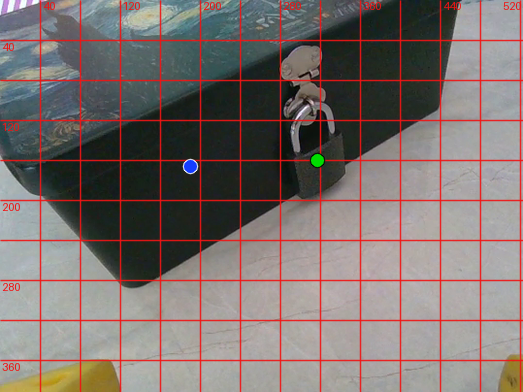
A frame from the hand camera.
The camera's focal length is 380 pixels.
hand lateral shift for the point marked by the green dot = 6 millimetres to the right
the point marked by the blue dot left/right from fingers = 51 millimetres to the left
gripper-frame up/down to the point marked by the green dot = 19 millimetres up
